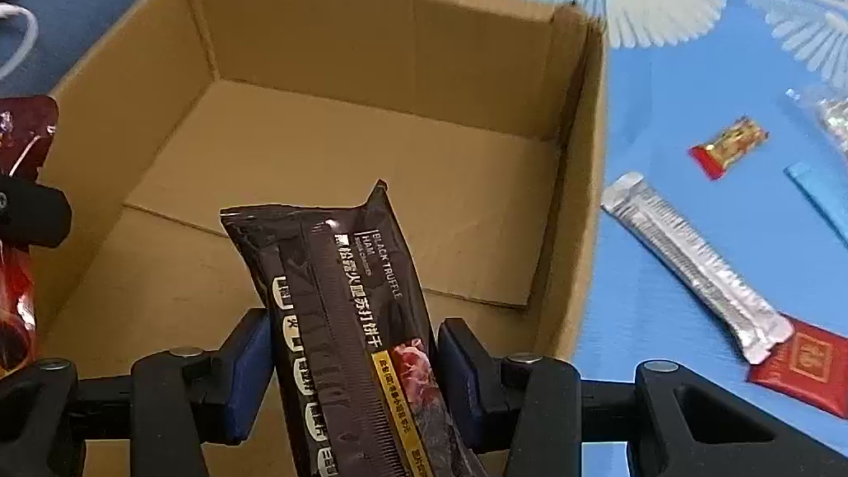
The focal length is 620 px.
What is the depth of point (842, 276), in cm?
32.1
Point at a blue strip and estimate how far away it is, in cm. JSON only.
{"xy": [838, 219], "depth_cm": 34.9}
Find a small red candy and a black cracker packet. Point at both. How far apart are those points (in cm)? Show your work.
Small red candy: pixel (730, 147), depth ≈ 40.3 cm
Black cracker packet: pixel (356, 324), depth ≈ 12.7 cm
Difference in the image plane ≈ 28.5 cm
Depth difference = 40.3 − 12.7 = 27.6 cm
Total distance = √(difference in the image plane² + depth difference²) = √(28.5² + 27.6²) = 39.7 cm
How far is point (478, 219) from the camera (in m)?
0.360
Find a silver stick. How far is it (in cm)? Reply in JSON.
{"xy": [693, 266], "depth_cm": 34.2}
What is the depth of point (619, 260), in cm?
36.2
